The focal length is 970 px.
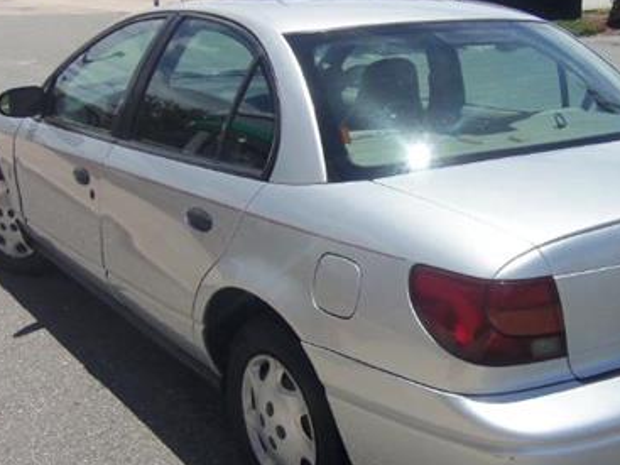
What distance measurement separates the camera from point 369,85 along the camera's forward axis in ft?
10.6

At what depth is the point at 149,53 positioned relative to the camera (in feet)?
13.1

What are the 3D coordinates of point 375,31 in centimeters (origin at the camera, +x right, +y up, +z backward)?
(23, 70, -343)

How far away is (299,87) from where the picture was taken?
3.10m

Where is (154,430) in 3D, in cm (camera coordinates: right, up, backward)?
(-62, -79, -388)

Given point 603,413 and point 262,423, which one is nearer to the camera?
point 603,413

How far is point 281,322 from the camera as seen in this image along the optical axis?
2985 millimetres

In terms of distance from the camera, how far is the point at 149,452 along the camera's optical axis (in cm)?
371

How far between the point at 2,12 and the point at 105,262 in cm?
3274

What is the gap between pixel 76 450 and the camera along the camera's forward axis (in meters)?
3.75

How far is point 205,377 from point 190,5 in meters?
1.48

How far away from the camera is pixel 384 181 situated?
2807mm

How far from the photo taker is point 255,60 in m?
3.33

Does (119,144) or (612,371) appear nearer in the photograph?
(612,371)

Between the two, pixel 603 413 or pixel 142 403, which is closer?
pixel 603 413

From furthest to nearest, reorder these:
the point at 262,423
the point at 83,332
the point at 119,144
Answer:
the point at 83,332 > the point at 119,144 > the point at 262,423

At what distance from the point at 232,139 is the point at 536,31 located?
1380 millimetres

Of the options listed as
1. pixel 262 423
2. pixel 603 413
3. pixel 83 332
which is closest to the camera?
pixel 603 413

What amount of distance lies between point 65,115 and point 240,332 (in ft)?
6.25

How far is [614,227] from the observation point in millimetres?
2462

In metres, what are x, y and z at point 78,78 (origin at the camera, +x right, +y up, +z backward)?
(-1.08, 0.72, -4.67)

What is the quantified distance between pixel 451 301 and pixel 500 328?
139 mm

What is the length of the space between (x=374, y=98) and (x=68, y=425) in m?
1.86
